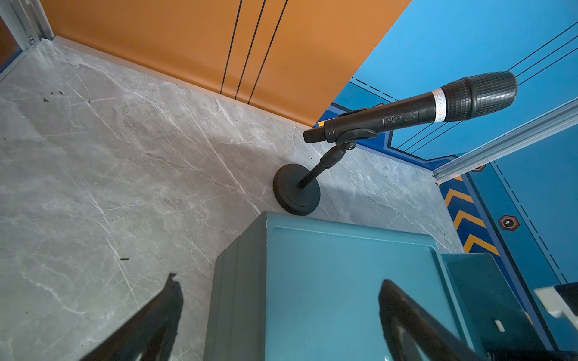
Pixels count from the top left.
lateral delta fingertips to the microphone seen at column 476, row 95
=> 0.207 metres right
As seen by the hand camera, should the hand move up or down to line up on the microphone?
=> Up
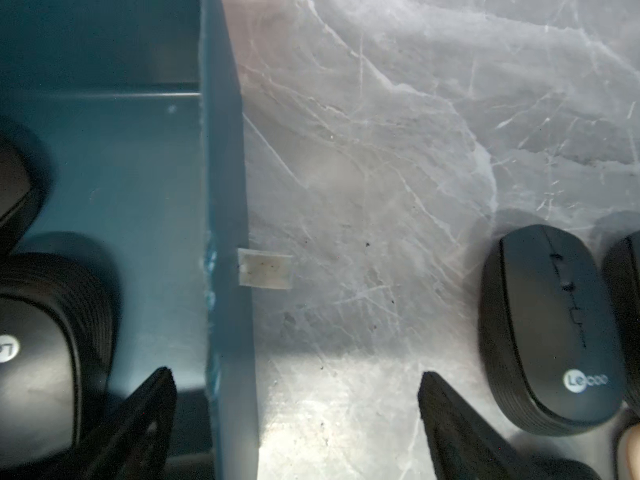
lateral delta fingertips to the black mouse seen at column 551, row 354
=> 0.111 metres right
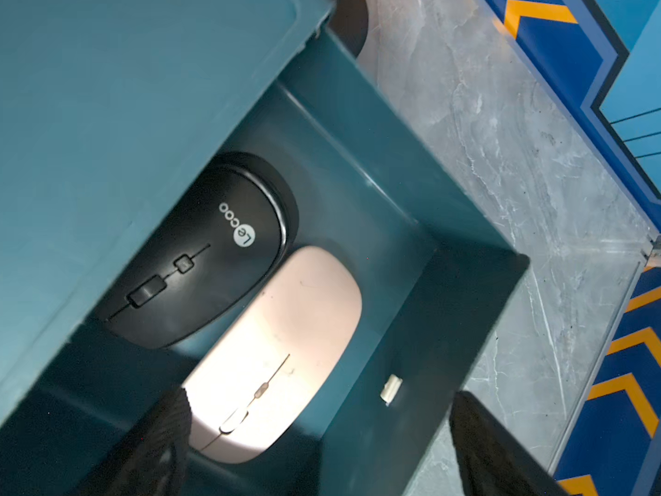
lateral delta fingertips to the black mouse seen at column 216, row 248
=> 0.053 metres left
